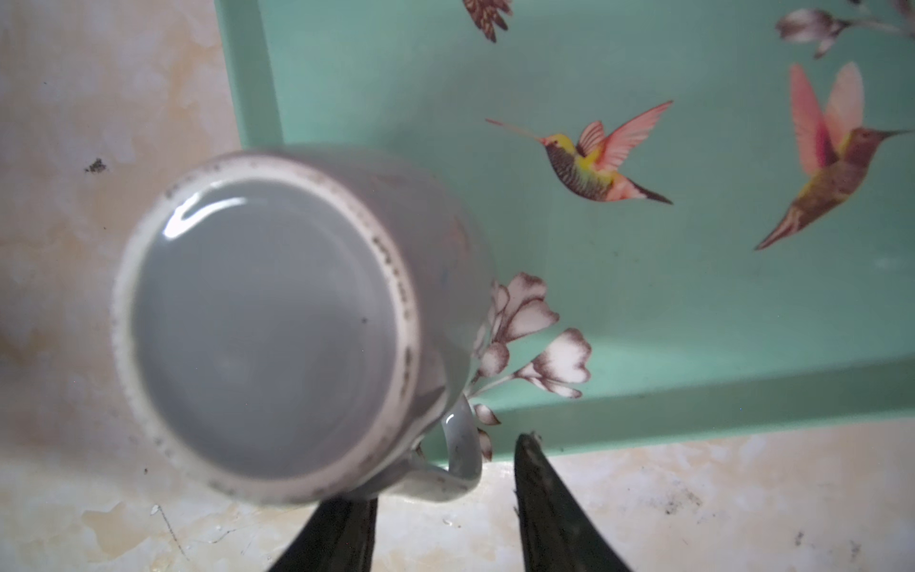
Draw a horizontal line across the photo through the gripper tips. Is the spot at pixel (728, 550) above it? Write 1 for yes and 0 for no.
0
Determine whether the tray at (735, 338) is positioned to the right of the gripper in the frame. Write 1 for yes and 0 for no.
1
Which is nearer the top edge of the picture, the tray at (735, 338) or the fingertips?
the tray at (735, 338)
